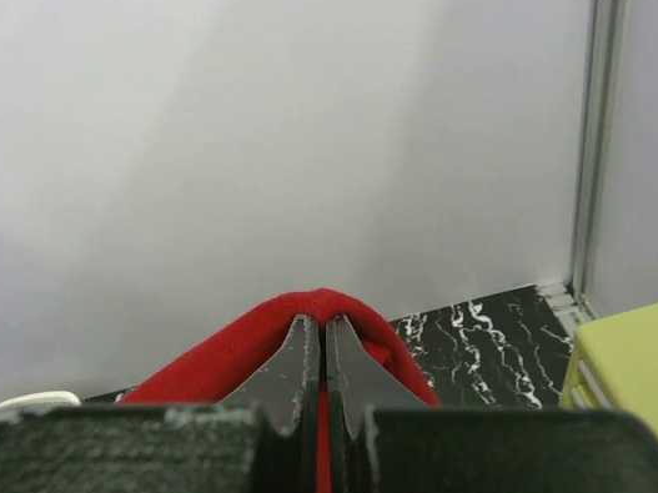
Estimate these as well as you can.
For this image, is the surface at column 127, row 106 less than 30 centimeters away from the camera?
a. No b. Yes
a
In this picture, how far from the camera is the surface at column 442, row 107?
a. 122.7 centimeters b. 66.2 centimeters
b
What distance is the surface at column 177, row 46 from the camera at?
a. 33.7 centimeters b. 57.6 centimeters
b
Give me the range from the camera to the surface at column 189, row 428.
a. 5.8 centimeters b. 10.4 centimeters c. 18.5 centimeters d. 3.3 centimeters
d
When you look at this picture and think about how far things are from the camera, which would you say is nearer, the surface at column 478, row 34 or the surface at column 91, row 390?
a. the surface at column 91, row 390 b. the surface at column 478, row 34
b
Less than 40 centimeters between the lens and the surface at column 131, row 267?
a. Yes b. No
b
